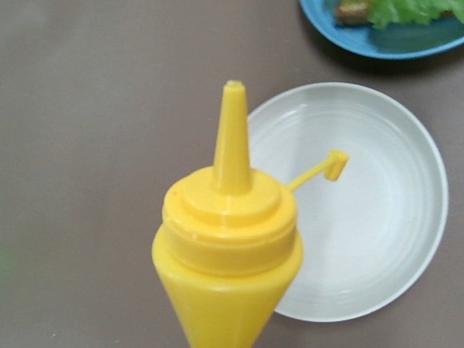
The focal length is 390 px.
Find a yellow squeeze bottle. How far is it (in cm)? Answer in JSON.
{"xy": [227, 251], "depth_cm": 9.9}
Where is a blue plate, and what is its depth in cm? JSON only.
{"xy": [400, 42], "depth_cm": 31.9}
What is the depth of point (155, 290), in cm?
40.3
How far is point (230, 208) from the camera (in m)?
0.101
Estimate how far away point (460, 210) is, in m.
0.299
